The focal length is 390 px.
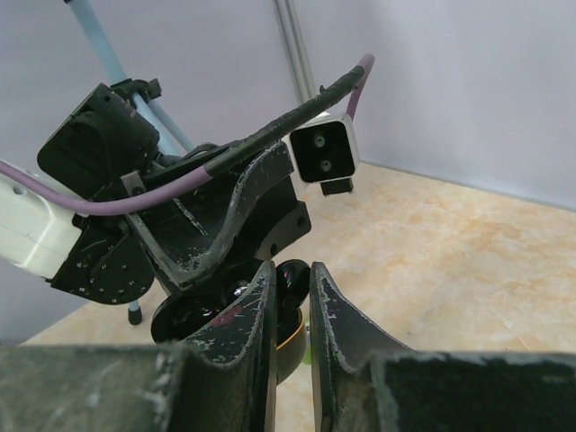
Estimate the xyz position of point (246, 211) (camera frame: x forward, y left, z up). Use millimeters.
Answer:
(203, 21, 2)

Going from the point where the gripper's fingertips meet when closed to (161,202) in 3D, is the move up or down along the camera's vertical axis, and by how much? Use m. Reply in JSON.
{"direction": "up", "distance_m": 0.029}

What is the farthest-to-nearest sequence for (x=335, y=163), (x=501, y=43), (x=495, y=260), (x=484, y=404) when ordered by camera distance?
(x=501, y=43), (x=495, y=260), (x=335, y=163), (x=484, y=404)

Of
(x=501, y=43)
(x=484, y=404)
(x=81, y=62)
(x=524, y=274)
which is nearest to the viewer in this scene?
(x=484, y=404)

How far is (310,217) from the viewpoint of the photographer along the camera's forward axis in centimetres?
69.9

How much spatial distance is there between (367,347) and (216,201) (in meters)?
0.149

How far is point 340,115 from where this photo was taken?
261 mm

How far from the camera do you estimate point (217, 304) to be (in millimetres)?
157

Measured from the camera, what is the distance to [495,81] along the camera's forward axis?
556mm

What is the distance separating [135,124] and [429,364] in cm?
28.1

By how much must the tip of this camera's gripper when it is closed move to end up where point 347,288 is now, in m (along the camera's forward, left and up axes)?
(0.375, -0.078, -0.077)

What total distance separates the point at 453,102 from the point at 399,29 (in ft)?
0.497

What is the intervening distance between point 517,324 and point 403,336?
0.121 metres

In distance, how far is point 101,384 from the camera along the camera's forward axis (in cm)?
3.2

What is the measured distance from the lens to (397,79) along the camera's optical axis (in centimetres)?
69.4

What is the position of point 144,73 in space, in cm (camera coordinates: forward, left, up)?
(69.0, 24.9, 24.8)

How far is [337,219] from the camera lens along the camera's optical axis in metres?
0.673

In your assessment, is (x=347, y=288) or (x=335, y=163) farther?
(x=347, y=288)

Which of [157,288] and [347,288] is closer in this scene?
[347,288]

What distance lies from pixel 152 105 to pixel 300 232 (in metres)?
0.308

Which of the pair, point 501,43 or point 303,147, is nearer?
point 303,147

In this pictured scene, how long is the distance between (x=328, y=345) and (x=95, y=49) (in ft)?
1.548

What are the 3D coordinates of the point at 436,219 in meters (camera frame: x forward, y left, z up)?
(0.597, -0.232, -0.005)

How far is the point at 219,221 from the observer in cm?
19.0

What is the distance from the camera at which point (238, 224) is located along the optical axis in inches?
7.47

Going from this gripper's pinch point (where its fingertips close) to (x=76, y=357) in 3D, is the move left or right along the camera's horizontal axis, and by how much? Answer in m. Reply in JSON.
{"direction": "left", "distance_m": 0.022}

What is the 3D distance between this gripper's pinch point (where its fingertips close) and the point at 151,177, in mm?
119
